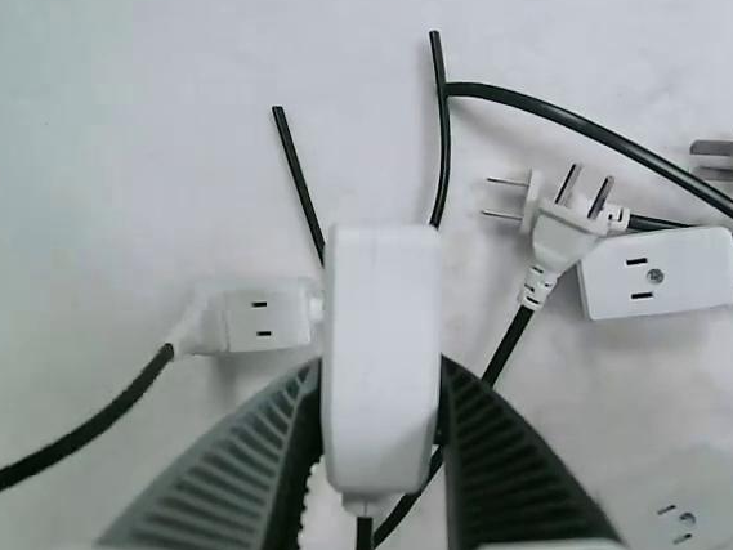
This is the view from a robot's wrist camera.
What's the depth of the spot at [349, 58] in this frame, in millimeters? 208 mm.
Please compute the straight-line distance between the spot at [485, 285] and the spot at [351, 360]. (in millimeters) 121 mm.
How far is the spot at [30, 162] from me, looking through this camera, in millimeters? 234 mm.
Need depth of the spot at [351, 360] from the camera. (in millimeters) 107 mm.
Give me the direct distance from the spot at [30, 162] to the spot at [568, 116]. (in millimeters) 204 mm.
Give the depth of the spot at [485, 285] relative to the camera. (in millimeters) 218 mm.
